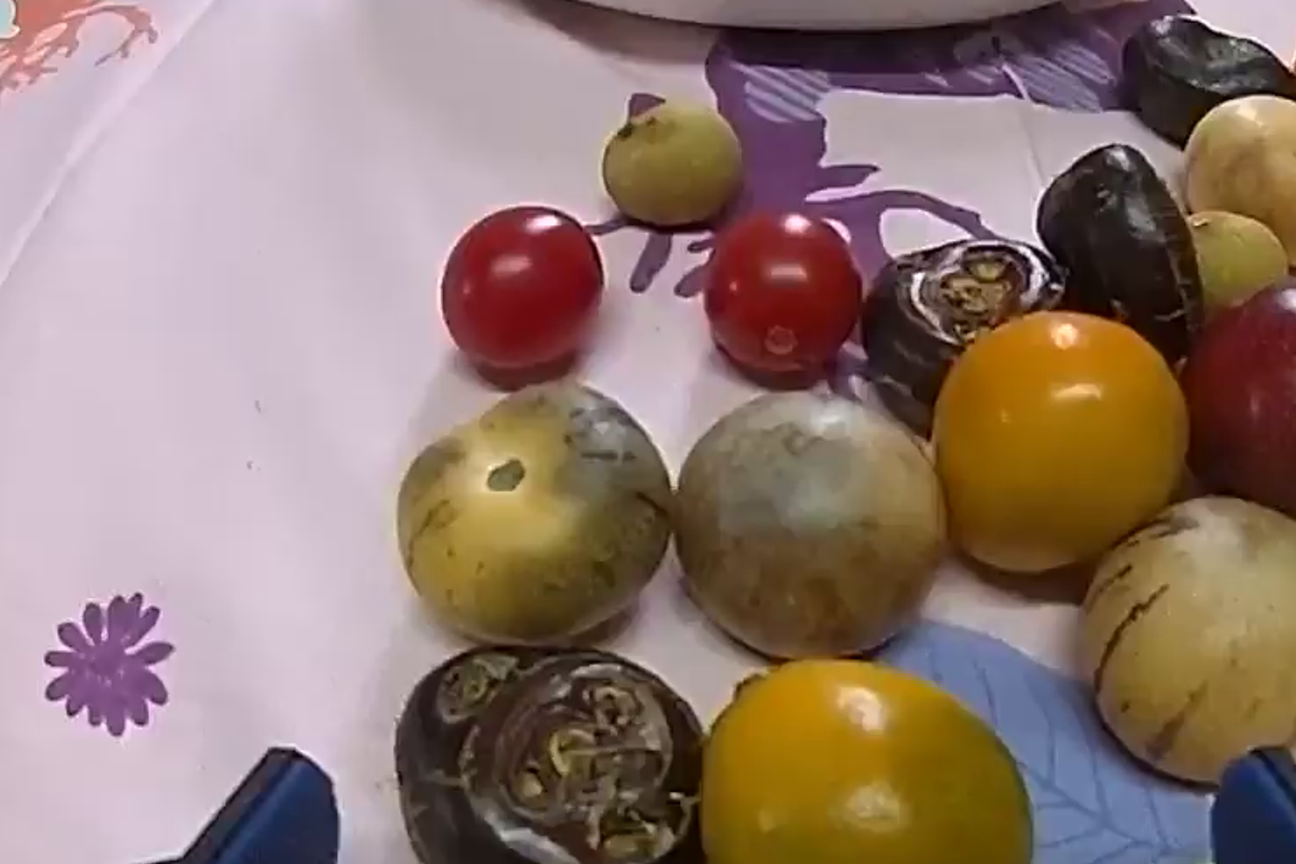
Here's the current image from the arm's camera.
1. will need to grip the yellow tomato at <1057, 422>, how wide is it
3.8 centimetres.
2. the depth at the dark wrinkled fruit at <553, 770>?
12.7 centimetres.
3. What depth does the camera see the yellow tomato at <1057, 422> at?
14.7 centimetres.
